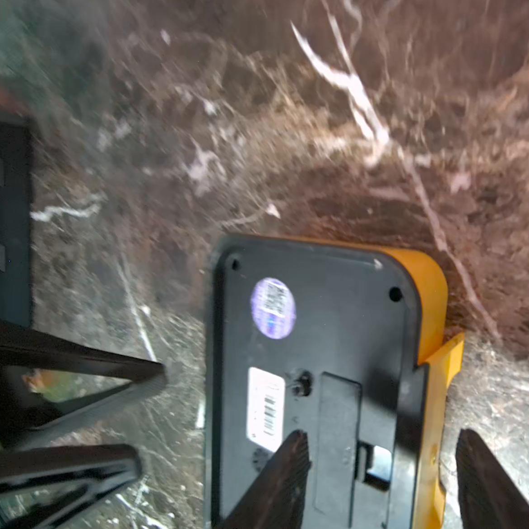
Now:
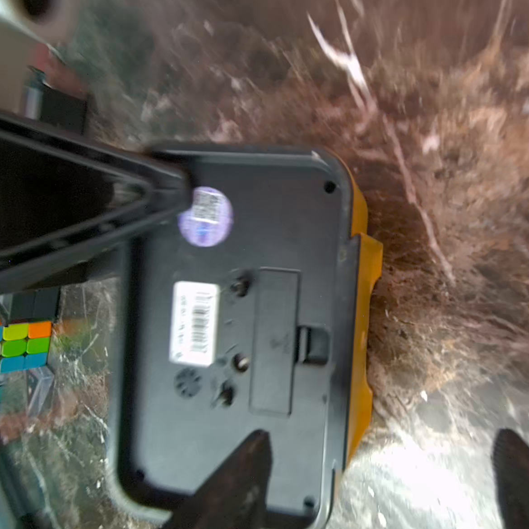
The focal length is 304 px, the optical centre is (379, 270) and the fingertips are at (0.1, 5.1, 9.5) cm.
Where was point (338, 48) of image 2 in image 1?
[334, 66]
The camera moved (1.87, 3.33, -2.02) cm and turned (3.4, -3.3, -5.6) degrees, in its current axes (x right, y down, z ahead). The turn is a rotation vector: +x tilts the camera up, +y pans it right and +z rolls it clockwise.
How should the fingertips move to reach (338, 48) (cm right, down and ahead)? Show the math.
Same point in image 1: (334, 66)
Lens distortion: small, but non-square pixels can throw off triangulation
Estimated depth ≈ 17.1 cm
Right of the camera ≈ -2.3 cm
Down from the camera ≈ -11.7 cm
From the fingertips = (right, down, depth) - fingertips = (-2.3, -11.7, 17.1) - (0.1, 5.1, 9.5) = (-2.4, -16.8, 7.6) cm
Between the fingers? no
